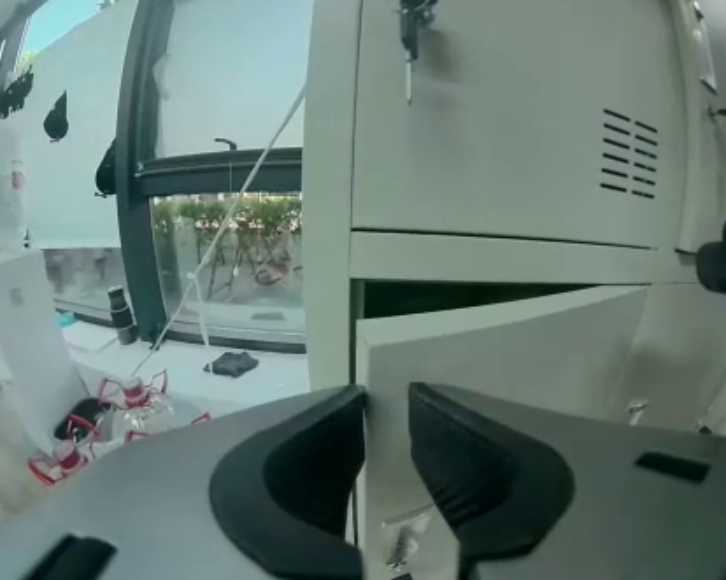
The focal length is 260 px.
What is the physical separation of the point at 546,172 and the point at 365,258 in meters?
0.133

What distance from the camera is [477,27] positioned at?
0.109 meters

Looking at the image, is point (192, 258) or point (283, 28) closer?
point (283, 28)

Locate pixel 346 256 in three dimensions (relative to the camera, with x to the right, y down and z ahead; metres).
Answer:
(-0.011, -0.021, 0.164)

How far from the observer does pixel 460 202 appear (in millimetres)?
150

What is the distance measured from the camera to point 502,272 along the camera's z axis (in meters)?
0.163

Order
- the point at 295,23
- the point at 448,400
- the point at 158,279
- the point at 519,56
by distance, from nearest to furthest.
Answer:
the point at 448,400
the point at 519,56
the point at 295,23
the point at 158,279

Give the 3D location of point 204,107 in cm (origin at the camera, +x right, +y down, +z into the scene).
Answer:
(-59.3, -64.2, 75.9)

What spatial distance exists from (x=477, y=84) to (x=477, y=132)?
31mm

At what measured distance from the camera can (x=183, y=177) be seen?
2.687 feet

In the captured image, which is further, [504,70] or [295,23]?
[295,23]

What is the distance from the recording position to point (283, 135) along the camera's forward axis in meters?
0.784

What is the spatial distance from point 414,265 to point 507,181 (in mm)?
81

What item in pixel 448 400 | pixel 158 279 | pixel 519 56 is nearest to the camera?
pixel 448 400

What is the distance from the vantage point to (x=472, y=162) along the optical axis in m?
0.141

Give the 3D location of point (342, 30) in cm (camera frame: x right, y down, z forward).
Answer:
(-1.6, -15.5, 11.6)

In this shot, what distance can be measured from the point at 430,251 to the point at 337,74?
0.123 metres

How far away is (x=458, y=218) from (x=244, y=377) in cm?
94.0

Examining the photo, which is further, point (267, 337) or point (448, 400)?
point (267, 337)

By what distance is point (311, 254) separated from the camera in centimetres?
16.4

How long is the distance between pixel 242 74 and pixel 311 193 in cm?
97.4

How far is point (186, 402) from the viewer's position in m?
0.735

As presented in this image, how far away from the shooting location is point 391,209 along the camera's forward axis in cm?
15.4
